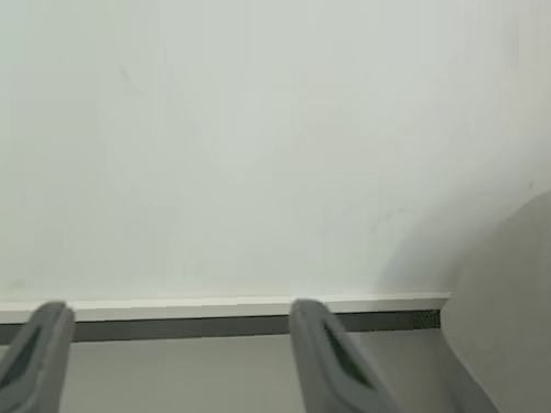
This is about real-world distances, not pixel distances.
measured distance pixel column 98, row 245 to pixel column 60, row 65	0.220 m
pixel column 119, row 185 to pixel column 140, row 264 straight line	0.119 m
further back: pixel column 60, row 65 or pixel column 140, row 264	pixel column 140, row 264
pixel column 98, row 245 depth value	0.634 m
